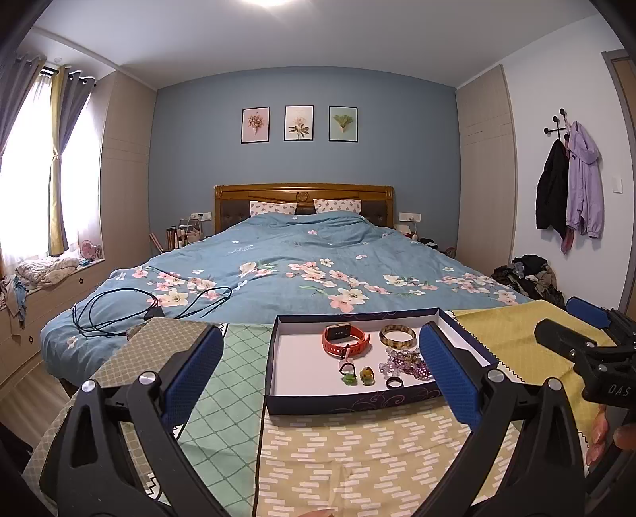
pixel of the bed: <302, 255>
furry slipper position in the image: not in the image
